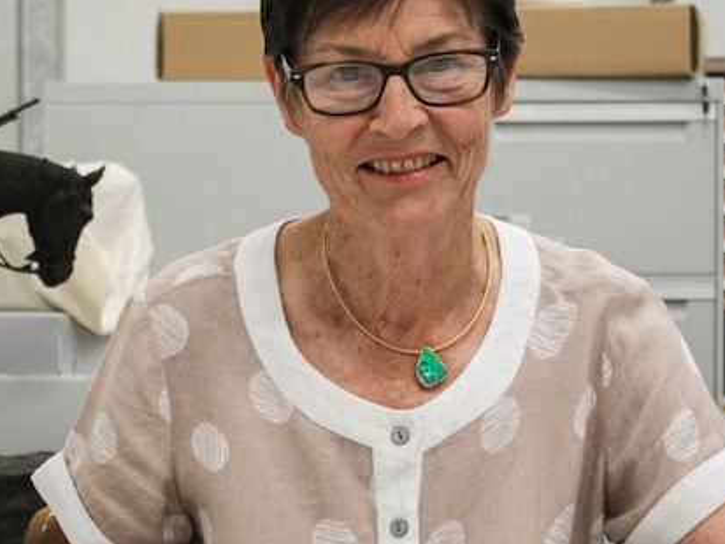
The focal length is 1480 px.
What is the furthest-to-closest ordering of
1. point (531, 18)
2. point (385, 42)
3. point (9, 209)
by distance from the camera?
1. point (531, 18)
2. point (9, 209)
3. point (385, 42)

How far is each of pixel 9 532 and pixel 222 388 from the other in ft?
2.39

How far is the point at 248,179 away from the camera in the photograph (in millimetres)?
2884

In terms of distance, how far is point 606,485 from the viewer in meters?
1.25

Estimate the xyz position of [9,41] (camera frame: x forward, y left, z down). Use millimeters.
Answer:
(3711, 892, -585)

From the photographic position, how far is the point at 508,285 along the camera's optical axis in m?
1.27

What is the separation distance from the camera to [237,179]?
9.46 ft

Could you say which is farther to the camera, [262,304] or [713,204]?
[713,204]

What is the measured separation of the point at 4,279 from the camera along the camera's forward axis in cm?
218

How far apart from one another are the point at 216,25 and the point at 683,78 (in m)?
0.89

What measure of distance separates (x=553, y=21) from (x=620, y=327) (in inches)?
66.6

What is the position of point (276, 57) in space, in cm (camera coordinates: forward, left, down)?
(120, 7, -17)

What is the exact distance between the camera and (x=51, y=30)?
12.6 ft

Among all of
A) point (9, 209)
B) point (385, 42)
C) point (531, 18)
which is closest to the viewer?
point (385, 42)

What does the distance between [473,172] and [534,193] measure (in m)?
1.70

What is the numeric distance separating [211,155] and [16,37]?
3.71 ft

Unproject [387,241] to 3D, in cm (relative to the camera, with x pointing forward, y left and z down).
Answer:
(122, -2, -3)

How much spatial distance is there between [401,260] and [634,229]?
1.70 m

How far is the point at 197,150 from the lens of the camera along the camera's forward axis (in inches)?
113

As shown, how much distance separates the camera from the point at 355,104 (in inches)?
45.3

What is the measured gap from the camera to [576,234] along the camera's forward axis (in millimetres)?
2860

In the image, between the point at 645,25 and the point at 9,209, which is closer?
the point at 9,209

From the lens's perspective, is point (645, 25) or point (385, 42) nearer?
point (385, 42)
